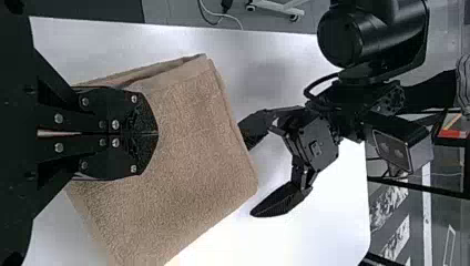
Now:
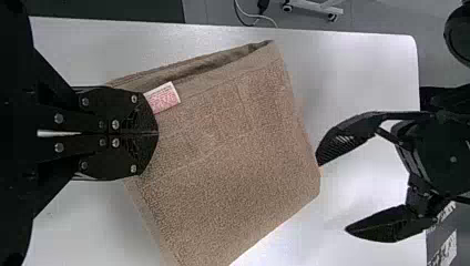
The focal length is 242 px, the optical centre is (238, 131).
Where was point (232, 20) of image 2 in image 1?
[196, 18]
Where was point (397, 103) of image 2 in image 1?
hidden
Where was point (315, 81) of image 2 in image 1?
[260, 77]
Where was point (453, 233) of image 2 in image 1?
[407, 216]
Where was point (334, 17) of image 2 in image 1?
[296, 17]
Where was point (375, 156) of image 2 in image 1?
hidden
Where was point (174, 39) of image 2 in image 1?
[118, 38]
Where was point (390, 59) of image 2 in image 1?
hidden
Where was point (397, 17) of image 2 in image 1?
hidden
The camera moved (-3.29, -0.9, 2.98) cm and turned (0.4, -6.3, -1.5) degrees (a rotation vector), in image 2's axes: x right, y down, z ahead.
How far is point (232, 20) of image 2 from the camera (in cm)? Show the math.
Same point in image 1: (196, 18)
Lens distortion: small
Corrected for the turn = (196, 18) rotated by (-0.4, 6.3, 1.5) degrees = (226, 21)
Parallax in x = 226 - 232 = -6 px, too small to triangulate
Estimated depth ≈ 122.0 cm
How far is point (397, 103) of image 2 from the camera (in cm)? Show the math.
Same point in image 1: hidden, so can't triangulate
Estimated depth ≈ 50.6 cm
